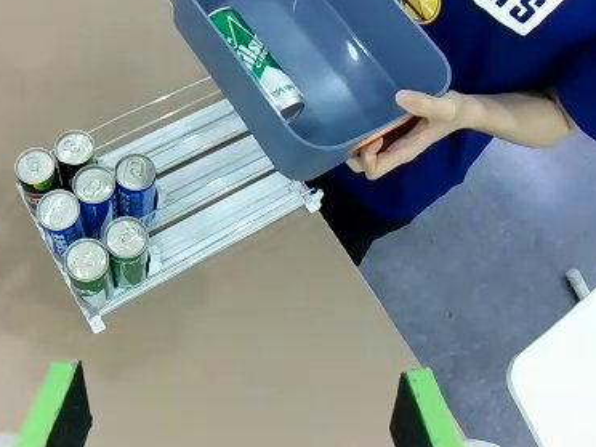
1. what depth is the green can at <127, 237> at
65.8 centimeters or so.
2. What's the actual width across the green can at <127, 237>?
About 4.6 centimeters.
